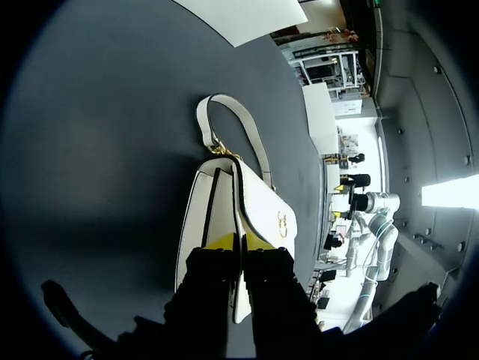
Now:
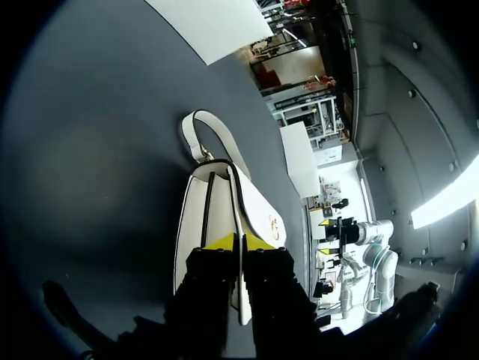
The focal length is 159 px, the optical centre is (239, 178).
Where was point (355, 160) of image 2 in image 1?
[375, 116]
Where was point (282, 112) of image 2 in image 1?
[301, 61]
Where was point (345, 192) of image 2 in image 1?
[362, 147]
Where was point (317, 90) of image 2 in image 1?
[338, 42]
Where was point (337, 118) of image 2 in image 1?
[359, 73]
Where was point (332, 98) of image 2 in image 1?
[354, 52]
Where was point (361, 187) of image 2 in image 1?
[378, 144]
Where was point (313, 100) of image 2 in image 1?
[334, 51]
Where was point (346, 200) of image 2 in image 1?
[362, 155]
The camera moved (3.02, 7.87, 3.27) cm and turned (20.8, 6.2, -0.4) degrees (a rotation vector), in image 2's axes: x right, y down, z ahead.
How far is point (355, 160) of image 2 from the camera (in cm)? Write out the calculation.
Match in image 1: (375, 116)
Lens distortion: too large to triangulate
Estimated depth ≈ 413.6 cm
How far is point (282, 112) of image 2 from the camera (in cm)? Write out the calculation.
Match in image 1: (301, 61)
Lens distortion: too large to triangulate
Estimated depth ≈ 309.1 cm
